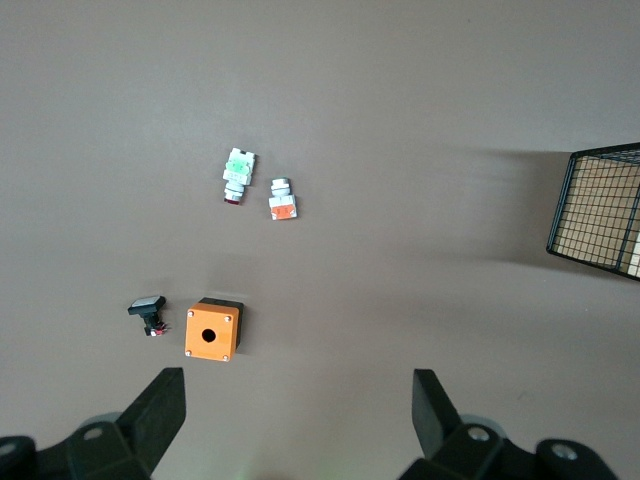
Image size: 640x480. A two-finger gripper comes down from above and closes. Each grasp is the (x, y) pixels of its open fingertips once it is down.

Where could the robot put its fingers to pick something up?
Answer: [[221, 172], [257, 182]]

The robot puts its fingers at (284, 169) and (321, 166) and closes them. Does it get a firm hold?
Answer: No

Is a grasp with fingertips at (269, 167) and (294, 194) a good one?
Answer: No

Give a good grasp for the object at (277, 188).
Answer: [[266, 199], [302, 197]]

